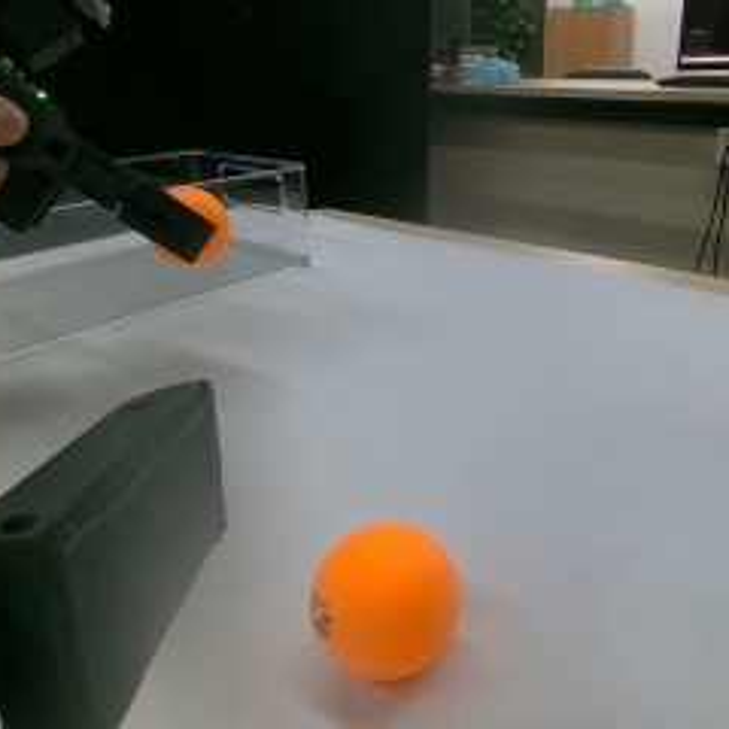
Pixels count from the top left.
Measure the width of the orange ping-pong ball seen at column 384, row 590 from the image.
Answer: I'd put it at 4 centimetres.
